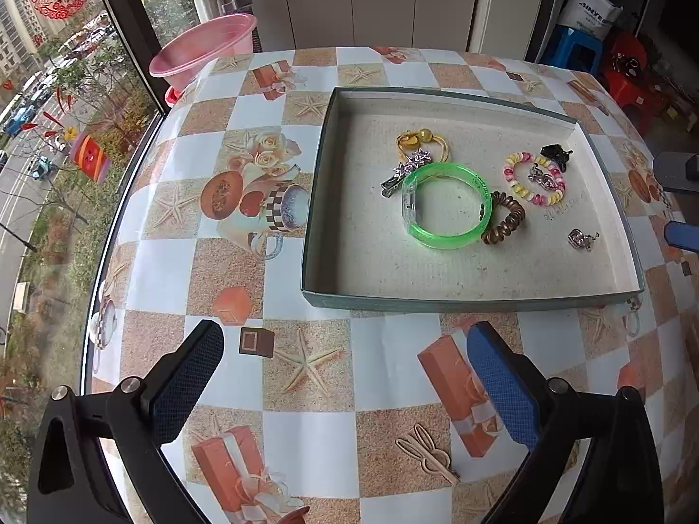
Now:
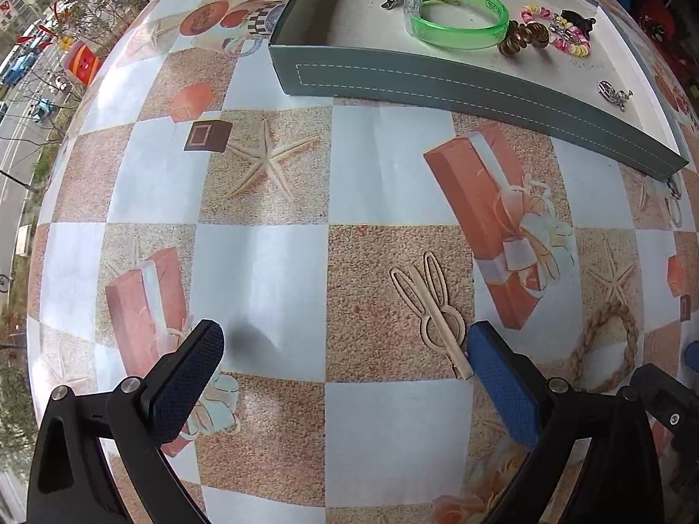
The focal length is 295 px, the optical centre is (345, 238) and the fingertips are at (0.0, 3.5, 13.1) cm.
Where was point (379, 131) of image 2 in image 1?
[385, 339]
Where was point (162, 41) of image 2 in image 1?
[186, 216]
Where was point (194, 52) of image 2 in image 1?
[223, 245]
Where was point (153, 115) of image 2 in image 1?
[201, 312]
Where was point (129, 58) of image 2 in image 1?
[157, 229]
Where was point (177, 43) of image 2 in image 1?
[203, 225]
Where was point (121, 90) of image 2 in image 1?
[161, 273]
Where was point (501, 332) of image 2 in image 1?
[469, 459]
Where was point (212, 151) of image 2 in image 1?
[263, 356]
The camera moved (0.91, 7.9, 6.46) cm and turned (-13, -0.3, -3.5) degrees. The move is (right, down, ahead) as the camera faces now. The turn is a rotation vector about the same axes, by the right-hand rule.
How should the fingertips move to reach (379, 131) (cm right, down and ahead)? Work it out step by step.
Match in image 1: (385, 339)
Lens distortion: too large to triangulate
Estimated depth: about 13.8 cm
Right of the camera: about 1.7 cm
Down from the camera: about -5.3 cm
From the fingertips = (right, down, depth) - fingertips = (1.7, -5.3, 13.8) - (0.0, 3.5, 13.1) = (1.7, -8.8, 0.7) cm
Between the fingers? no
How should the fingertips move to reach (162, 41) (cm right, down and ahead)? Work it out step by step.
Match in image 1: (186, 216)
Lens distortion: too large to triangulate
Estimated depth: about 16.3 cm
Right of the camera: about -14.7 cm
Down from the camera: about -15.9 cm
From the fingertips = (right, down, depth) - fingertips = (-14.7, -15.9, 16.3) - (0.0, 3.5, 13.1) = (-14.7, -19.4, 3.2) cm
Between the fingers? no
